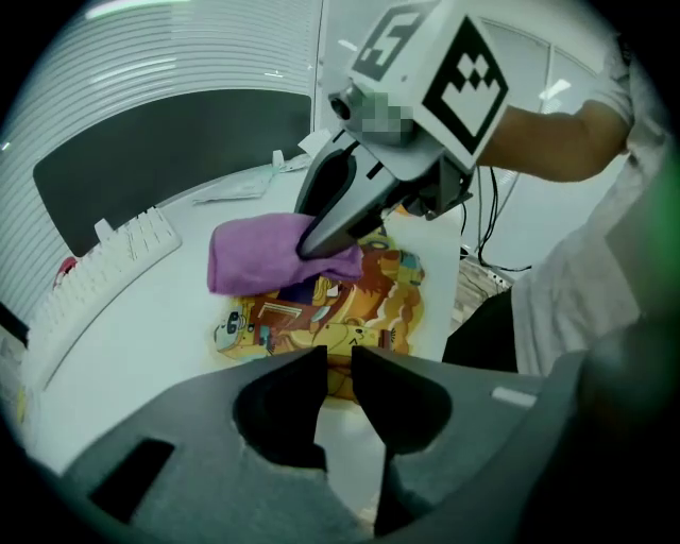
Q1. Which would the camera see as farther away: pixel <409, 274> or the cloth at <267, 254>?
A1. pixel <409, 274>

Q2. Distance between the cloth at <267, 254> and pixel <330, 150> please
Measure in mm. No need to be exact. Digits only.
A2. 108

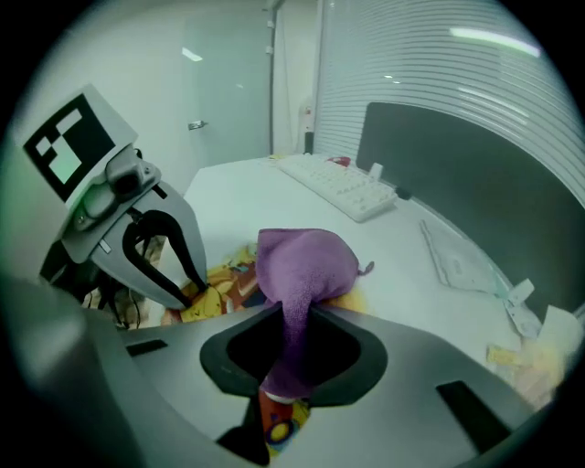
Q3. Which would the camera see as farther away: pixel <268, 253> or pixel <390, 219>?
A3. pixel <390, 219>

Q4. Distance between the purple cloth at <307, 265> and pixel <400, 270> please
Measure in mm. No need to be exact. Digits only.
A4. 147

